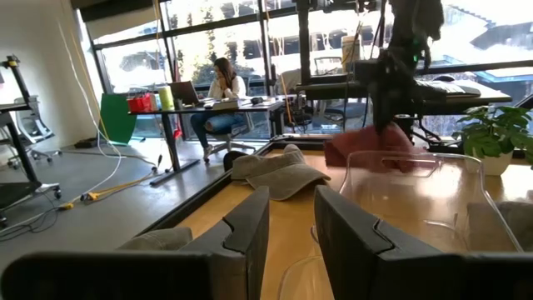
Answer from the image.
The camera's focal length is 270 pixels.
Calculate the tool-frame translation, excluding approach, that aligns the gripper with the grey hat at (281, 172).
right by 1.5 cm, then down by 17.0 cm
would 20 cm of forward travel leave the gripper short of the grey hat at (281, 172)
yes
